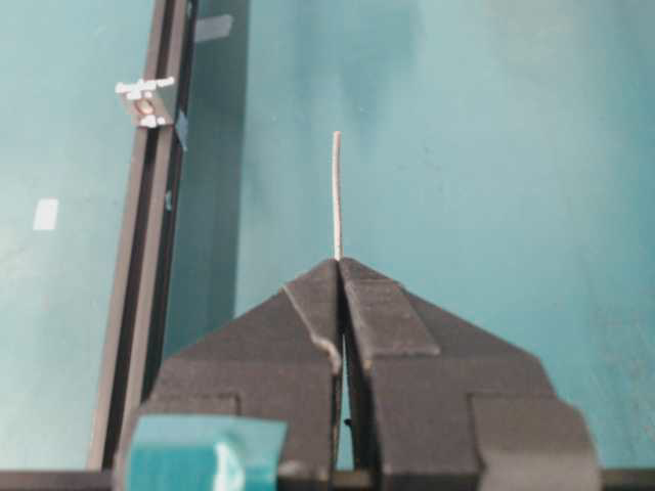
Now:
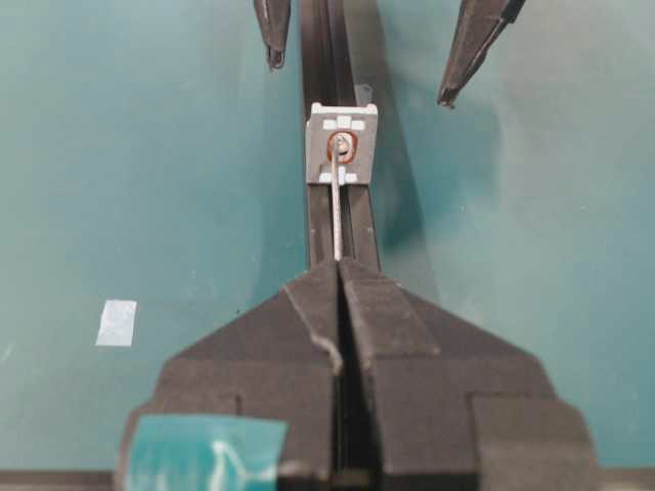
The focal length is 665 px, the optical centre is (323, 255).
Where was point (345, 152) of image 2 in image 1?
[149, 109]
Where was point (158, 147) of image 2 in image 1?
[75, 87]
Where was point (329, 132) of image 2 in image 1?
[132, 100]
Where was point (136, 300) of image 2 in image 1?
[57, 198]
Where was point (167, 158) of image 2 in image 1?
[81, 95]
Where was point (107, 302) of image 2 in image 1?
[41, 202]
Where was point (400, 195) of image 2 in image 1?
[234, 111]
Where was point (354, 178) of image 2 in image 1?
[163, 121]
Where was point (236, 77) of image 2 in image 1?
[134, 18]
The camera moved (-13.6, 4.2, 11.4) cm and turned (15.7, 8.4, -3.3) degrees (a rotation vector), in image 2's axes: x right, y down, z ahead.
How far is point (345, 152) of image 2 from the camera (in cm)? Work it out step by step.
Match in image 1: (149, 109)
Lens distortion: small
Corrected for the turn = (149, 109) rotated by (-15.7, -8.4, 3.3) degrees = (49, 278)
Shift in x = 49 - 345 = -296 px
Pixels from centre = 49 - 323 = -274 px
Depth = (focal length · move right - pixels from centre · move ahead) / shift = (665 · (-13.6) - (-274) · 11.4) / (-296) = (-9044 - (-3123.6)) / (-296) = -5920.4 / (-296) = 20.0 cm
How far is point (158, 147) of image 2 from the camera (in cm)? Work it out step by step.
Match in image 1: (75, 87)
Lens distortion: small
Corrected for the turn = (75, 87) rotated by (-15.7, -8.4, 3.3) degrees = (-27, 251)
Shift in x = -27 - 158 = -185 px
Pixels from centre = -27 - 323 = -350 px
Depth = (focal length · move right - pixels from centre · move ahead) / shift = (665 · (-13.6) - (-350) · 11.4) / (-185) = (-9044 - (-3990)) / (-185) = -5054 / (-185) = 27.3 cm
